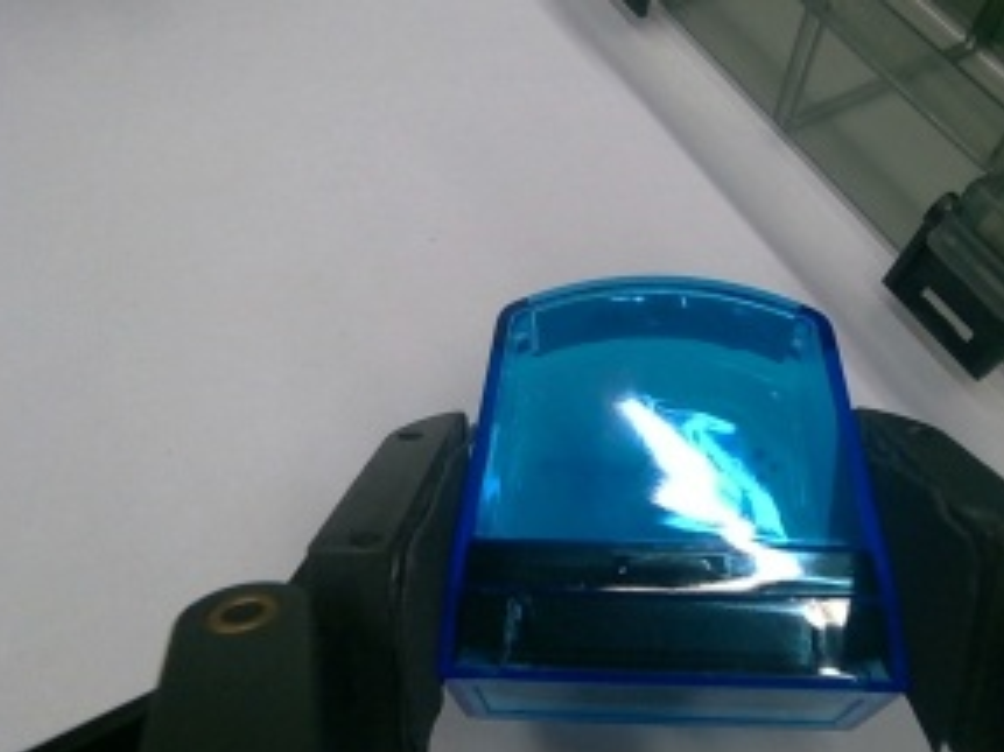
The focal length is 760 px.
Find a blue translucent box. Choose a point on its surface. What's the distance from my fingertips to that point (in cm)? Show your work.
Where the fingertips would meet: at (653, 464), depth ≈ 11.2 cm
Blue translucent box: at (673, 585), depth ≈ 7.8 cm
Ahead = object depth − fingertip depth = 7.8 − 11.2 = -3.4 cm
Right of the fingertips ≈ -0.1 cm
Down from the fingertips ≈ 1.0 cm
Straight-line distance = √(ahead² + right² + down²) = √((-3.4)² + (-0.1)² + 1.0²) = 3.5 cm
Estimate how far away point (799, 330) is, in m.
0.10
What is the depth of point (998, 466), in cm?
14.0
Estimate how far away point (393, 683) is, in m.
0.07
